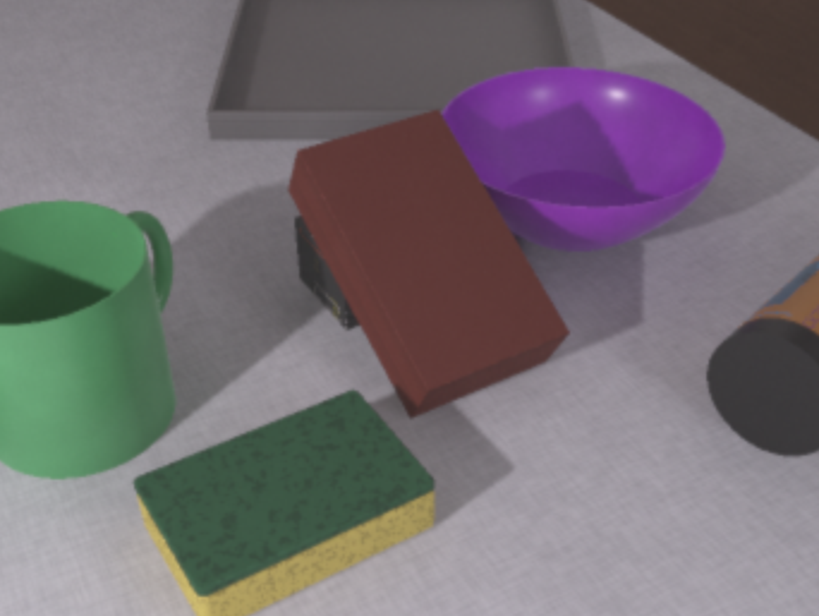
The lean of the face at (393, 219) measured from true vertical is 62°.
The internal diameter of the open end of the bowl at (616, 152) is 167 mm.
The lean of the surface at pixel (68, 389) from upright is 1°.
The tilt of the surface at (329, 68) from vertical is 90°.
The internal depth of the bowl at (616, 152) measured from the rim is 53 mm.
